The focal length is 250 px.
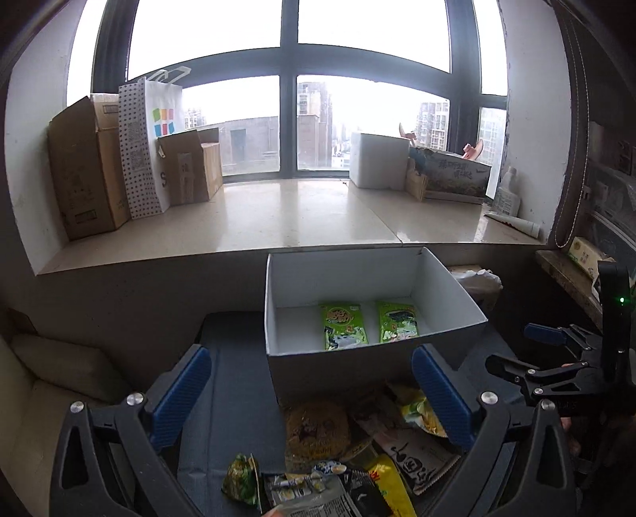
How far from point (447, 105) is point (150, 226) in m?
1.19

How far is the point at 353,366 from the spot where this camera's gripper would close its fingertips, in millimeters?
152

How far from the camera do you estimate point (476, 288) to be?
0.39 m

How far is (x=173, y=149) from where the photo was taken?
521 mm

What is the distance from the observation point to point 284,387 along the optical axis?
26.6cm

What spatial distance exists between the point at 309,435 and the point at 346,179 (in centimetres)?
80.7

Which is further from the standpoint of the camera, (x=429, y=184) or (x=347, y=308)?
(x=429, y=184)

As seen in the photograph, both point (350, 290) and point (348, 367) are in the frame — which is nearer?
point (348, 367)

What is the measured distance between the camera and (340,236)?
43.3cm

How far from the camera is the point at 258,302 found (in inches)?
17.69

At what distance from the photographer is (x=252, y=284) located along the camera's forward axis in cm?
42.5

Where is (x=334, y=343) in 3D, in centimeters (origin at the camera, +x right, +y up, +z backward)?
(3.2, -10.6, -36.9)

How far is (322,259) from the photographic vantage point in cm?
41.5

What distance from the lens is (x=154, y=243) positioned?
41.5 centimetres

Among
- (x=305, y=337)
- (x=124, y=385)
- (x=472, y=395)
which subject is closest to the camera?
(x=472, y=395)

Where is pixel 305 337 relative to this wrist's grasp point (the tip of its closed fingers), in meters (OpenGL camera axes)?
(-0.015, -0.068, -0.270)

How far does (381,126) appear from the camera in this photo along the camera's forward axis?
2.634 ft

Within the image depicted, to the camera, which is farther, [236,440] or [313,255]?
[313,255]

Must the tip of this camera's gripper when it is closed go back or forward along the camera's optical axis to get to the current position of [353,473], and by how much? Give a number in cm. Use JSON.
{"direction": "forward", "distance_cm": 6.0}

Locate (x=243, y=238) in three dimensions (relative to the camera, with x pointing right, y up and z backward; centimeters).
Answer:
(-12.7, 6.6, -42.4)

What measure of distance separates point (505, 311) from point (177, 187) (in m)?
1.06

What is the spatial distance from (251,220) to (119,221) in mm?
398

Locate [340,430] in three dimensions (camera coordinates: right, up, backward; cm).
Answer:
(3.1, -18.5, -24.9)

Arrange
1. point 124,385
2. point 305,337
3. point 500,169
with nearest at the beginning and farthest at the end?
point 305,337 → point 124,385 → point 500,169

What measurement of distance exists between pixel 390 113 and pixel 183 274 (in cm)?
91.3

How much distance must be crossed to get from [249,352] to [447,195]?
0.74 meters

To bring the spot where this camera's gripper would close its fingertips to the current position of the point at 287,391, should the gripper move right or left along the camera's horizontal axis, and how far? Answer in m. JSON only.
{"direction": "left", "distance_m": 0.033}
